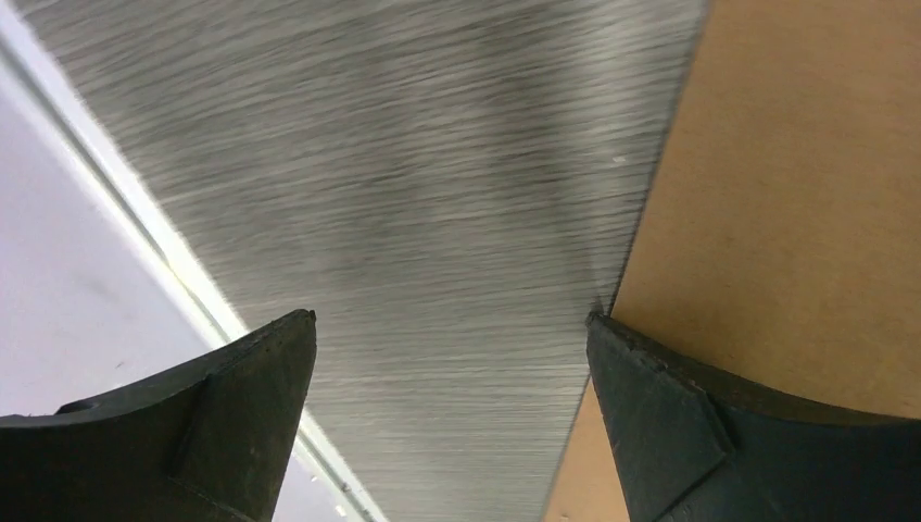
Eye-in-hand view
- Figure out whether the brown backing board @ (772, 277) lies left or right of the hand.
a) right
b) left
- a
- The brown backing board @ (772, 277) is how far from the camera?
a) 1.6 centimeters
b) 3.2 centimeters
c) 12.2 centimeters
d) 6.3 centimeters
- c
